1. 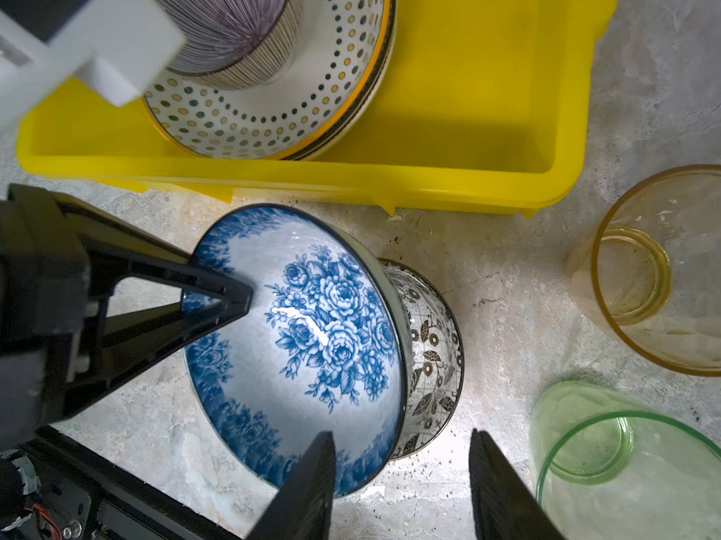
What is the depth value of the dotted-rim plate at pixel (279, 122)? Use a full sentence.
The distance from the camera to the dotted-rim plate at pixel (279, 122) is 25.7 cm.

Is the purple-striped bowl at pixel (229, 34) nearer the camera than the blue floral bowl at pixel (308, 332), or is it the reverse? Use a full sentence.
Checking the purple-striped bowl at pixel (229, 34) against the blue floral bowl at pixel (308, 332), the one with less depth is the blue floral bowl.

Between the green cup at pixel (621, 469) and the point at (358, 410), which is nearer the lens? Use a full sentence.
The point at (358, 410) and the green cup at pixel (621, 469) differ in depth, and the closer of them is the point at (358, 410).

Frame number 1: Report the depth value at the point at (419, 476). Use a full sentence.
The camera sees the point at (419, 476) at a depth of 24.0 cm.

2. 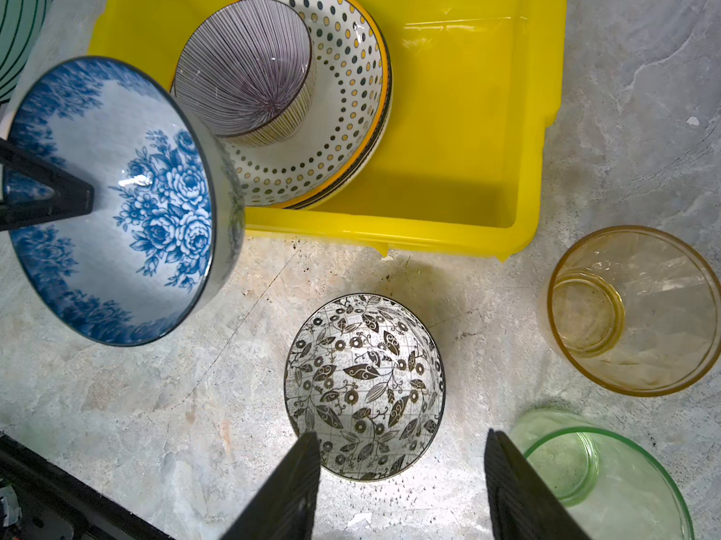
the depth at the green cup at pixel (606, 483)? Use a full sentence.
The scene depth at the green cup at pixel (606, 483) is 21.0 cm.

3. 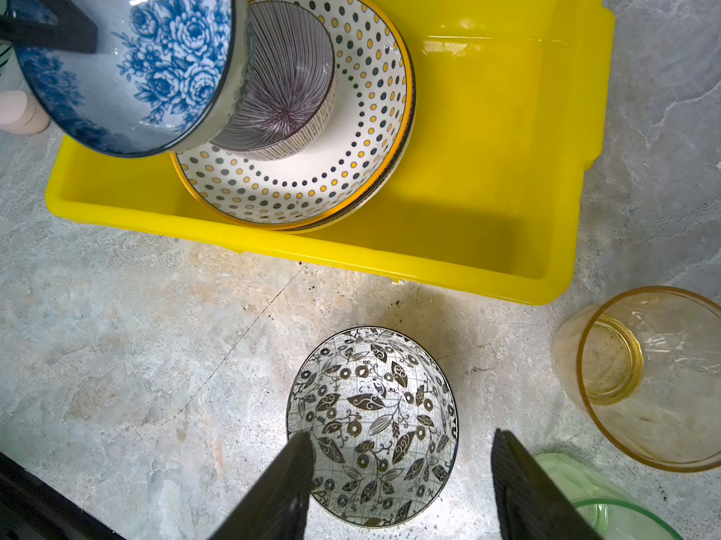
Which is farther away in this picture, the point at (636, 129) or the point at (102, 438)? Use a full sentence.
In terms of distance to the camera, between the point at (636, 129) and the point at (102, 438) the larger belongs to the point at (102, 438).

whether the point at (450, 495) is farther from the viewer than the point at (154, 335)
No

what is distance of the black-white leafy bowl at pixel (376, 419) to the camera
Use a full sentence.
The range from the camera to the black-white leafy bowl at pixel (376, 419) is 25.8 cm.

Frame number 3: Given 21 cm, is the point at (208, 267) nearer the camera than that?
No

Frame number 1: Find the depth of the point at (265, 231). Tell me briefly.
The depth of the point at (265, 231) is 15.5 cm.

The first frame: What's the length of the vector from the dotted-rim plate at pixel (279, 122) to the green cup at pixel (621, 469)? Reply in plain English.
Straight-line distance, the dotted-rim plate at pixel (279, 122) to the green cup at pixel (621, 469): 33.4 cm.

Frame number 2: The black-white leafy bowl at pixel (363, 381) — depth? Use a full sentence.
The scene depth at the black-white leafy bowl at pixel (363, 381) is 27.2 cm.

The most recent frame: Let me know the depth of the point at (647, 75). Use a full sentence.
Looking through the camera, the point at (647, 75) is about 24.0 cm away.

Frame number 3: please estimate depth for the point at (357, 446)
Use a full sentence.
The z-distance from the camera to the point at (357, 446) is 25.3 cm.

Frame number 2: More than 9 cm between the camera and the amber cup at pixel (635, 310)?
Yes

